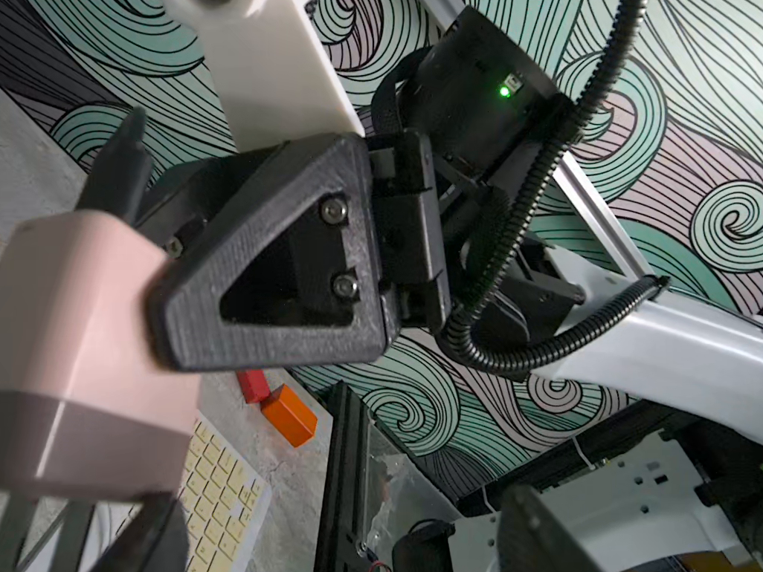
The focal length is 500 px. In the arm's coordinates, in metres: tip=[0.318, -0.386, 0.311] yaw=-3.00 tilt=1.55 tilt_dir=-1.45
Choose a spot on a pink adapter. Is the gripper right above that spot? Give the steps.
Pink adapter: at (65, 341)
Where the gripper would land: below the image
Gap right in the image ≈ -0.056 m
Gap up in the image ≈ 0.003 m
Image right, in the arm's axes = (cos(yaw), sin(yaw)) = (cos(-3.00), sin(-3.00)) = (-0.990, -0.141)
Image up, in the arm's axes = (-sin(yaw), cos(yaw)) = (0.141, -0.990)
Move = gap right × image right + gap up × image up = -0.056 × (-0.990, -0.141) + 0.003 × (0.141, -0.990) = (0.056, 0.005) m
New position = tip + move = (0.318, -0.386) + (0.056, 0.005) = (0.374, -0.381) m
Length of the move = √(0.056² + 0.005²) = 0.056 m
Lined up (within 0.02 m)? 0.056 ≥ 0.02, so no
